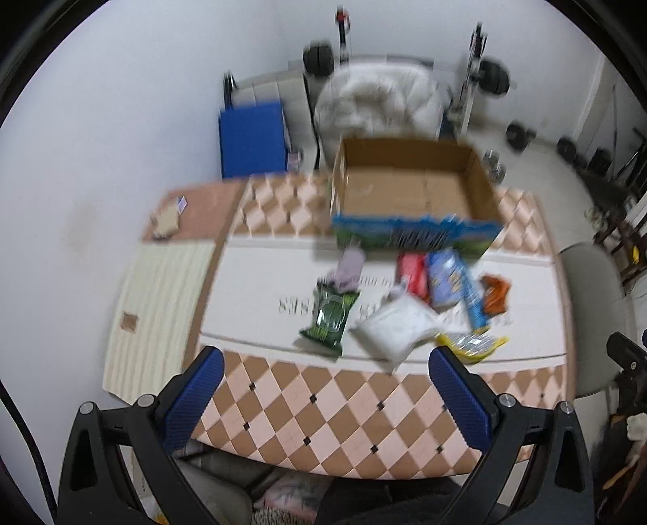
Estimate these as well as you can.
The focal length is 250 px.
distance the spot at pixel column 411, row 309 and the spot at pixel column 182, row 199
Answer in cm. about 72.9 cm
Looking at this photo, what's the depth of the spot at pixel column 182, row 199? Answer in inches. about 26.5 in
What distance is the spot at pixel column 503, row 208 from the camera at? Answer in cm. about 50.9 cm
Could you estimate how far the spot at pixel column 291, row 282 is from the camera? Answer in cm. about 50.5 cm
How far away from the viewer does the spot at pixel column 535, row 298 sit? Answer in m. about 0.407 m
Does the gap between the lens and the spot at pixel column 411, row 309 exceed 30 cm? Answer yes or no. yes
